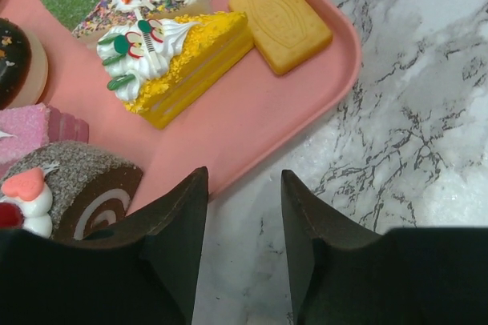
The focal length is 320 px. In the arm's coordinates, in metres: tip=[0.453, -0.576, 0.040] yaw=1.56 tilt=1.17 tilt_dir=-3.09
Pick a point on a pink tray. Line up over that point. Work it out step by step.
Pink tray: at (253, 110)
Where the gripper would land: (250, 181)
Gap right in the picture ≈ 0.003 m
Gap up in the picture ≈ 0.038 m
Picture right, in the arm's axes = (cos(yaw), sin(yaw)) = (cos(1.56), sin(1.56)) = (0.011, 1.000)
Picture up, in the arm's axes = (-sin(yaw), cos(yaw)) = (-1.000, 0.011)
Move = gap right · picture right + gap up · picture up = 0.003 · (0.011, 1.000) + 0.038 · (-1.000, 0.011) = (-0.038, 0.003) m
New position = tip + move = (0.453, -0.576) + (-0.038, 0.003) = (0.415, -0.573) m
Length of the move = √((-0.038)² + 0.003²) = 0.038 m
Already lined up (within 0.02 m)? 0.038 ≥ 0.02, so no
